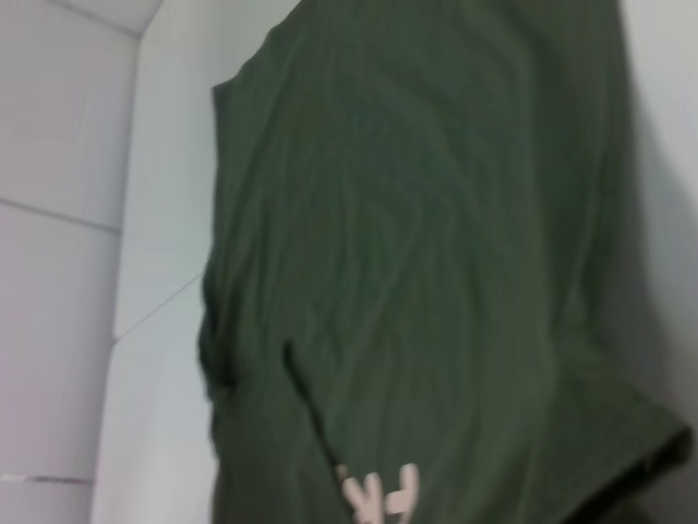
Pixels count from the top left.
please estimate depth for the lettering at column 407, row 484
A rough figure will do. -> about 41 centimeters
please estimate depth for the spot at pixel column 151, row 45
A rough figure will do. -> about 118 centimeters
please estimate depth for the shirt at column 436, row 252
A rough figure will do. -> about 43 centimeters
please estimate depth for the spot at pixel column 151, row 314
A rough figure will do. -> about 89 centimeters
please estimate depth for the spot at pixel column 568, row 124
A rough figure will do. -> about 36 centimeters
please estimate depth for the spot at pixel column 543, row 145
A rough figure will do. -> about 37 centimeters
